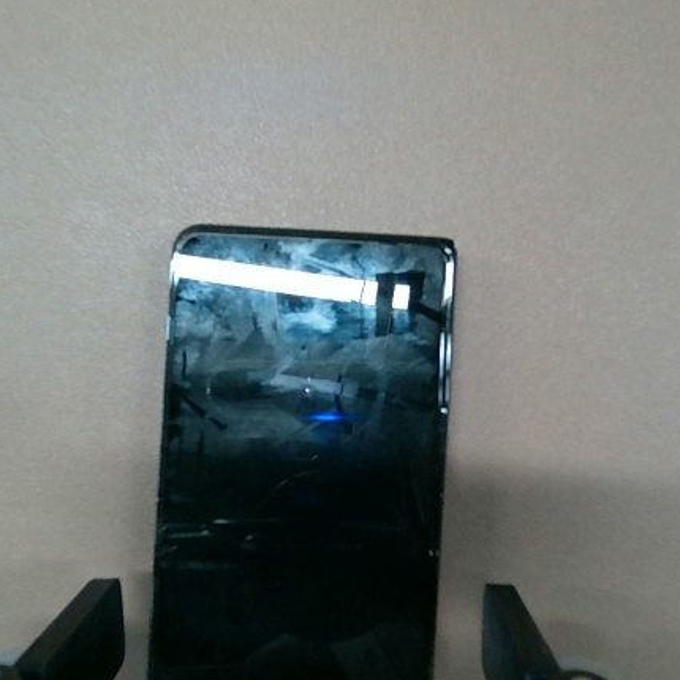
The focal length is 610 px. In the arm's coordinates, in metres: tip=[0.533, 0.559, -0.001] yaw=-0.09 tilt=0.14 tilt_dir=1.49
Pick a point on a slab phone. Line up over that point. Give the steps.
Slab phone: at (306, 502)
Going straight down, the gripper lands at: (308, 598)
Offset right in the image ≈ 0.000 m
Offset up in the image ≈ 0.028 m
Image right, in the arm's axes = (cos(yaw), sin(yaw)) = (cos(-0.09), sin(-0.09)) = (0.996, -0.090)
Image up, in the arm's axes = (-sin(yaw), cos(yaw)) = (0.090, 0.996)
Move = offset right · image right + offset up · image up = 0.000 · (0.996, -0.090) + 0.028 · (0.090, 0.996) = (0.003, 0.028) m
New position = tip + move = (0.533, 0.559) + (0.003, 0.028) = (0.536, 0.587) m
Distance to move = √(0.003² + 0.028²) = 0.028 m
Lined up to begin with (within 0.02 m)? 0.028 ≥ 0.02, so no
